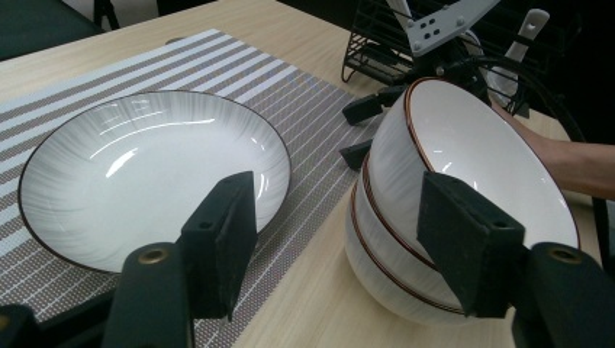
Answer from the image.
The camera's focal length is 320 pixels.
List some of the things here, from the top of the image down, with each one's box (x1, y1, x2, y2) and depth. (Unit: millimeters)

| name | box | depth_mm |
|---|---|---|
| striped placemat | [0, 30, 379, 347] | 365 |
| white plate | [19, 91, 290, 273] | 251 |

